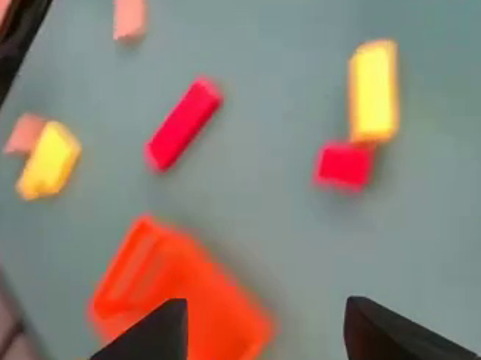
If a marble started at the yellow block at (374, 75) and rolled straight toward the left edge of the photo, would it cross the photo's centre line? yes
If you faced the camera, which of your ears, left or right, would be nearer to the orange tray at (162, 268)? right
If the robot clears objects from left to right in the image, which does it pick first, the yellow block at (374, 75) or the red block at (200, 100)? the red block
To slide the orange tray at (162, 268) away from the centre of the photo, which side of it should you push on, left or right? right
